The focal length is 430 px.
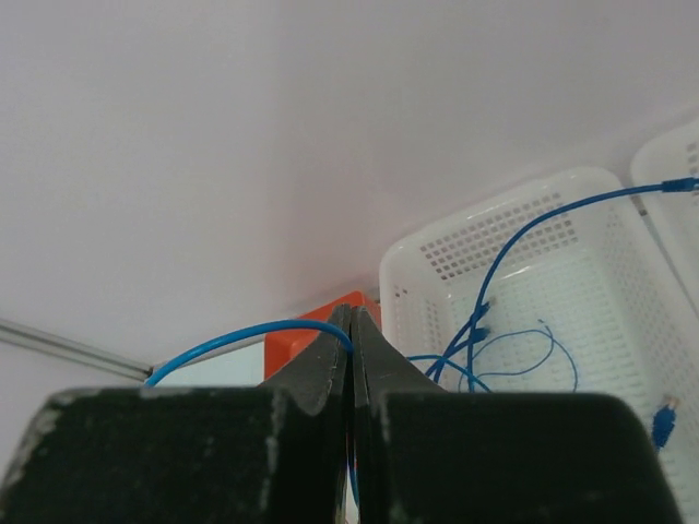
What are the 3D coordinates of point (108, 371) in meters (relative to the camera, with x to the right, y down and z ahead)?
(-0.511, 0.223, 0.880)

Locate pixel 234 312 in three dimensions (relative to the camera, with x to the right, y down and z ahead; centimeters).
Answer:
(-20.1, 8.0, 71.4)

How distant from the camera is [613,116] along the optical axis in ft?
1.326

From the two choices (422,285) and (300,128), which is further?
(422,285)

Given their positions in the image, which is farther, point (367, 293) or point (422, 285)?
point (367, 293)

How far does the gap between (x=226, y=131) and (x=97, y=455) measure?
1.370ft

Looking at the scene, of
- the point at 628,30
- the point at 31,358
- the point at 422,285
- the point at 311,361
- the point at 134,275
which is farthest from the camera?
the point at 31,358

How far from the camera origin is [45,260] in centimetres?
58.2

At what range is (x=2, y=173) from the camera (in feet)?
1.468

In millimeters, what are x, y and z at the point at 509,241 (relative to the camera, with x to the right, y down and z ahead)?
(163, -24, 447)

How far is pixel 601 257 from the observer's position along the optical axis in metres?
0.463

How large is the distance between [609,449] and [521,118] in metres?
0.427

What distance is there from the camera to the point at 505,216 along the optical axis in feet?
1.546

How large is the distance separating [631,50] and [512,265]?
0.810 feet

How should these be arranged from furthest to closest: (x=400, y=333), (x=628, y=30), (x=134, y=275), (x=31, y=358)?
1. (x=31, y=358)
2. (x=134, y=275)
3. (x=400, y=333)
4. (x=628, y=30)

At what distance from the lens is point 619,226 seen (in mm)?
394

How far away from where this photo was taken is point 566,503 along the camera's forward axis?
0.029 metres

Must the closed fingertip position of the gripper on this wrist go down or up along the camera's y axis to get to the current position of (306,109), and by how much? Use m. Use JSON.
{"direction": "up", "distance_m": 0.159}

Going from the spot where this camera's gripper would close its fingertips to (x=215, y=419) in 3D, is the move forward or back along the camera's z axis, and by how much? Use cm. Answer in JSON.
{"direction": "back", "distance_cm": 11.7}

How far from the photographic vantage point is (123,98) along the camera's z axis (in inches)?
14.85

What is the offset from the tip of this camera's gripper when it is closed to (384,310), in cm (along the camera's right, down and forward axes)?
(3.6, 3.5, 33.6)

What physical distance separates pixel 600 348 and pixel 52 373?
2.981ft

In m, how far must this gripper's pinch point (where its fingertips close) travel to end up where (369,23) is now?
0.271

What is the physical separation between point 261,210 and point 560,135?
1.088ft

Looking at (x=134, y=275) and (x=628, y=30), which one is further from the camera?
(x=134, y=275)

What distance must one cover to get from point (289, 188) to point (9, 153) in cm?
28.2

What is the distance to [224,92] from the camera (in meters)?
0.375
